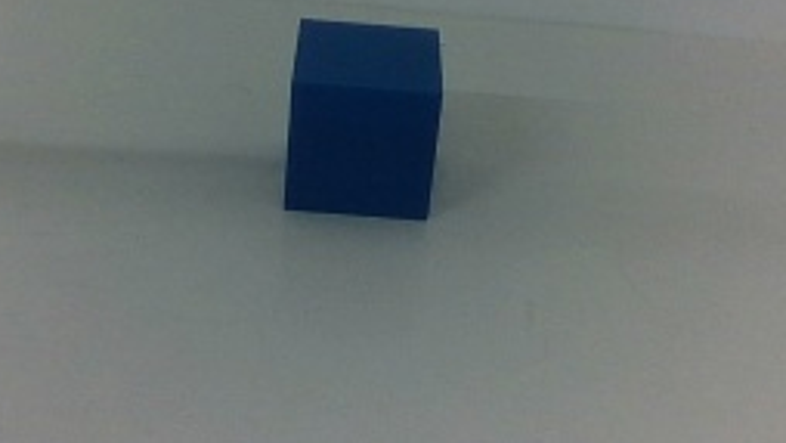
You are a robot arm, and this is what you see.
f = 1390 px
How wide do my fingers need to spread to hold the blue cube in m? ~0.049 metres.
